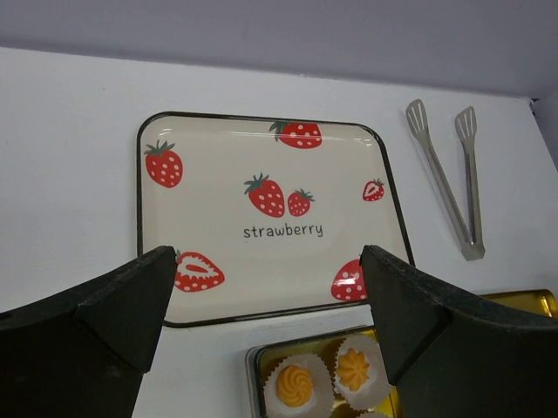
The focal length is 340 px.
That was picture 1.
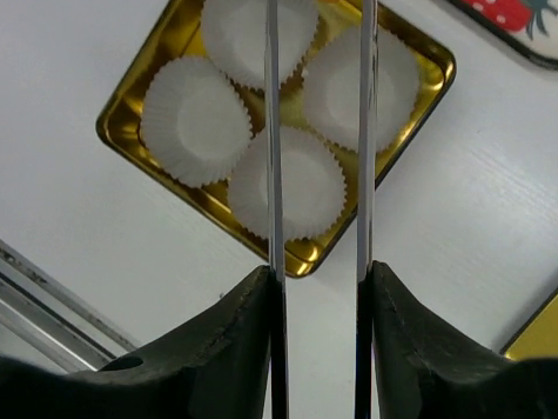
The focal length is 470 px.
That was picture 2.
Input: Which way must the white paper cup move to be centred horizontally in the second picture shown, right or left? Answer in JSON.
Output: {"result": "right"}
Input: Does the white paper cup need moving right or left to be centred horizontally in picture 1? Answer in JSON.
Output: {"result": "left"}
